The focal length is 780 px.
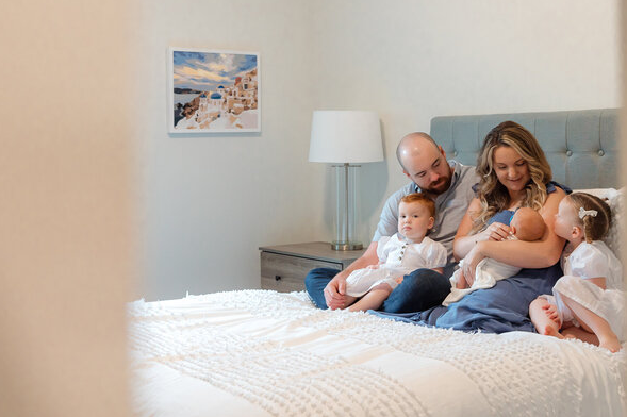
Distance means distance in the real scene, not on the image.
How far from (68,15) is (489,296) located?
6.18ft

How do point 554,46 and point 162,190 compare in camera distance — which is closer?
point 554,46

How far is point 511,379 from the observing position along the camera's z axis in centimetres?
158

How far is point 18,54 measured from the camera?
1.32 ft

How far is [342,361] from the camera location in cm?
165

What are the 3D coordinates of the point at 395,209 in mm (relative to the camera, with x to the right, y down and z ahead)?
(291, 2, 2778)

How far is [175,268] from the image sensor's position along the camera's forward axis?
152 inches

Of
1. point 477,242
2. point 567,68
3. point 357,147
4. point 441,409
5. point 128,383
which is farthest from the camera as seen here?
point 357,147

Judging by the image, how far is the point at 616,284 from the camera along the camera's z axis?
200 centimetres

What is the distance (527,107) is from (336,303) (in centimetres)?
124

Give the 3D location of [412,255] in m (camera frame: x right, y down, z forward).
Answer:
(0.32, 0.15, 2.52)

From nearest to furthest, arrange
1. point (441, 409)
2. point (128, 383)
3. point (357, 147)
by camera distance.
point (128, 383), point (441, 409), point (357, 147)

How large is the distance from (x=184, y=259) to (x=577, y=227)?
2.24 metres

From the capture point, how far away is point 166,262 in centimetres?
381

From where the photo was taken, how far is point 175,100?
3.82 m

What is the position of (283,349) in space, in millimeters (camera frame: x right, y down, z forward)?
(-68, 323, 1788)

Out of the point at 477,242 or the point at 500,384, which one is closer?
the point at 500,384

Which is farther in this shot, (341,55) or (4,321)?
(341,55)

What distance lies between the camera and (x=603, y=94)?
2793mm

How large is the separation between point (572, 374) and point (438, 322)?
1.71ft

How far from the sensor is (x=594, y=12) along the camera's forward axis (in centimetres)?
283

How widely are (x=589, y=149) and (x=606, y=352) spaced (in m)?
1.07

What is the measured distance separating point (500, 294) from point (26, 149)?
189cm
